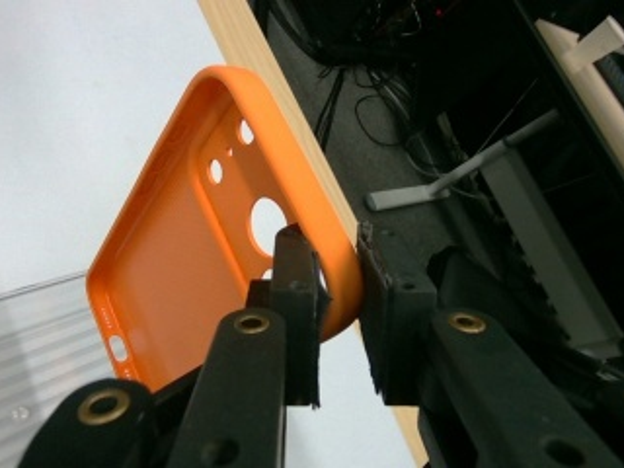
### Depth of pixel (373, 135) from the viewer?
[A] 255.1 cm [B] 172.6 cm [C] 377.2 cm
[B] 172.6 cm

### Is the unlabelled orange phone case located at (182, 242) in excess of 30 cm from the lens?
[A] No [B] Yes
[A] No

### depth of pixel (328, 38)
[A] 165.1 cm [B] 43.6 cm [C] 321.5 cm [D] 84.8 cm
[A] 165.1 cm

